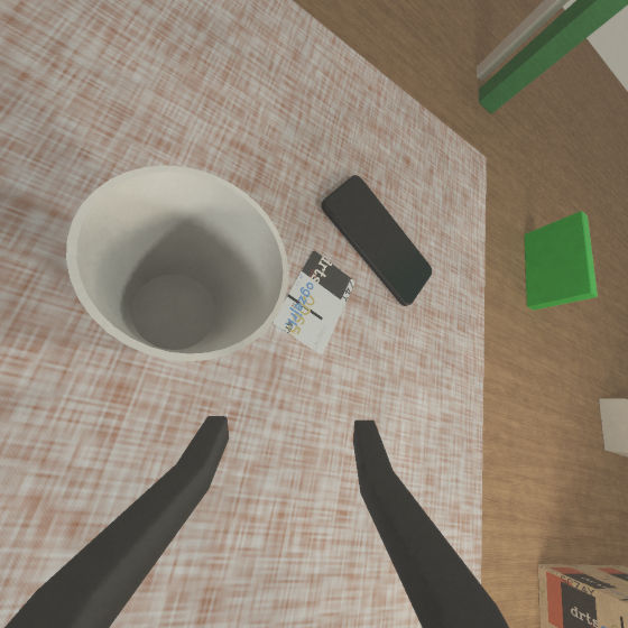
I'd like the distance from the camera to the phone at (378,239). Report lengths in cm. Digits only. 32.9
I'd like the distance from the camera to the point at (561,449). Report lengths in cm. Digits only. 150.5
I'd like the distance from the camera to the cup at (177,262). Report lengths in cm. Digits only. 21.2
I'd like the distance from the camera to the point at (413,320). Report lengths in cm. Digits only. 33.9
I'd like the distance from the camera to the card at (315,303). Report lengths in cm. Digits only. 28.3
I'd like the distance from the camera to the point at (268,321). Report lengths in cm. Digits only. 14.3
